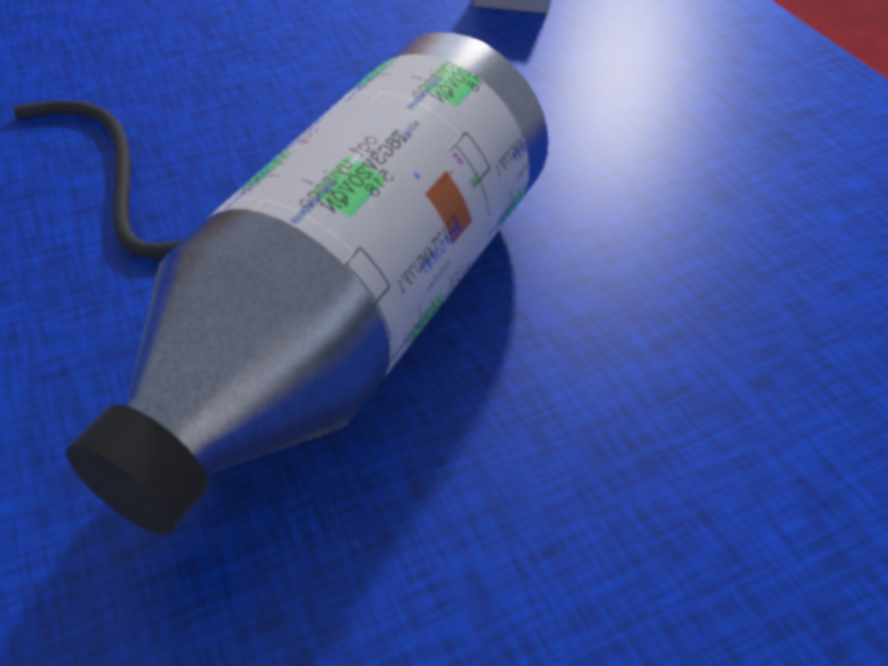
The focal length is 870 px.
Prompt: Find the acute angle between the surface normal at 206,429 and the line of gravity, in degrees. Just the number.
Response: 60

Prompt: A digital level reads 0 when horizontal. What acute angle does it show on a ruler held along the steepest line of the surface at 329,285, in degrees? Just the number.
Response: 39

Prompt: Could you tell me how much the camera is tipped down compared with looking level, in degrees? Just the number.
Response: 48

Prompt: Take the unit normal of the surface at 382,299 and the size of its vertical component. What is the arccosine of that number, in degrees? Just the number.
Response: 63

